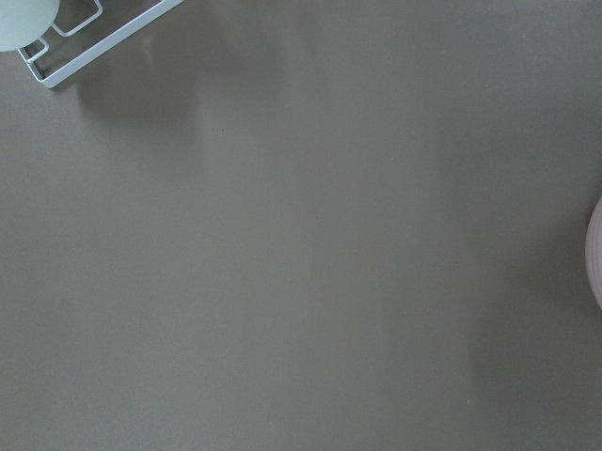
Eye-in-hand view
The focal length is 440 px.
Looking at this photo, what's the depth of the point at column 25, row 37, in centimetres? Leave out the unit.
32.0
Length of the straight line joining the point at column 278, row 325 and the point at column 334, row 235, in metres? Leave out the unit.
0.094
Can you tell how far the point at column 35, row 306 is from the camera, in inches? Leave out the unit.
15.6
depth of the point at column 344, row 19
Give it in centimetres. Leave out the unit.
40.7
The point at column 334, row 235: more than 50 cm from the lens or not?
No
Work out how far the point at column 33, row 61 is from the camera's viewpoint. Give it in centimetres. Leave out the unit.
41.3
